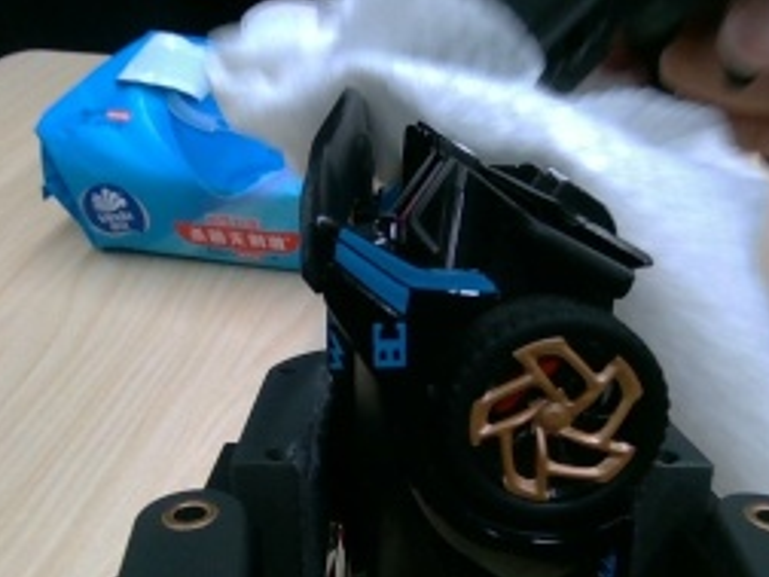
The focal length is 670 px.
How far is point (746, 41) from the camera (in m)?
0.119
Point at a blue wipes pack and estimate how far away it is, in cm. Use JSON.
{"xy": [172, 187], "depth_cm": 29.8}
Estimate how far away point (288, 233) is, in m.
0.302
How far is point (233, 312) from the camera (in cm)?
30.9
